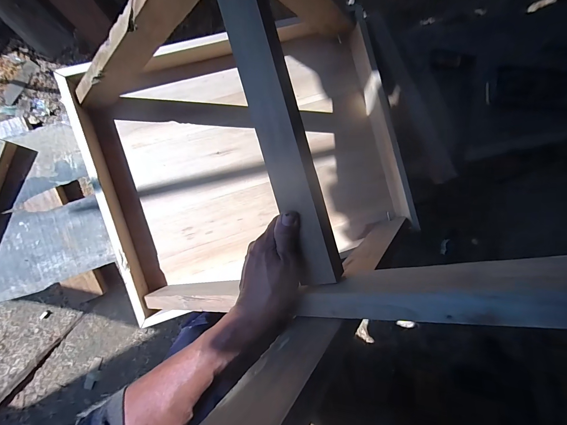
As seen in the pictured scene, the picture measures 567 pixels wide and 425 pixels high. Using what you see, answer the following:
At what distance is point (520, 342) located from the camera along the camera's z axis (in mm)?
1336

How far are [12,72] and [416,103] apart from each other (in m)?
1.317

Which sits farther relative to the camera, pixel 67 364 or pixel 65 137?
pixel 67 364

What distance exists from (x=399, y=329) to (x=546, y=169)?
0.938 metres

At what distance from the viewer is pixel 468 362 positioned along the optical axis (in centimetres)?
122.5

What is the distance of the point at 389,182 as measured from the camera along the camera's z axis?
670mm

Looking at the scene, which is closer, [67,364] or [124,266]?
[124,266]

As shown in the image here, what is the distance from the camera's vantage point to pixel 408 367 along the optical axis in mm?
1192

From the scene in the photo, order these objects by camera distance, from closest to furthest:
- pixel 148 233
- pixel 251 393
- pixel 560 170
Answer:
pixel 251 393, pixel 148 233, pixel 560 170

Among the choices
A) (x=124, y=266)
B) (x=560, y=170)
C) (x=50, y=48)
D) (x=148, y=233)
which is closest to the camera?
(x=124, y=266)

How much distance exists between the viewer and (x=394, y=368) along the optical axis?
1.183 metres

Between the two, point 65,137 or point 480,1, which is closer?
point 65,137

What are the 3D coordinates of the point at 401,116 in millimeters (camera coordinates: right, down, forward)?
(291, -238, 696)

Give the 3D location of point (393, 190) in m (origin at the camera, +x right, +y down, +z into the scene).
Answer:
(0.259, -0.052, 0.662)

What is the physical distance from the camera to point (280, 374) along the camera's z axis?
223mm

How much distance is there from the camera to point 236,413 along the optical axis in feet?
0.622

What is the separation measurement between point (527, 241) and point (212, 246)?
5.011 ft

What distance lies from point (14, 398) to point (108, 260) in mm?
871

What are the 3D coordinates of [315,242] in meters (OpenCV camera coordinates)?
(0.033, 0.031, 0.294)

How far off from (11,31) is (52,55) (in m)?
0.161

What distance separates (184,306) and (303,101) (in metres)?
0.477

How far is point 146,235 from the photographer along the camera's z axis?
23.07 inches

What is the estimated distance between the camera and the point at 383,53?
2.164 feet
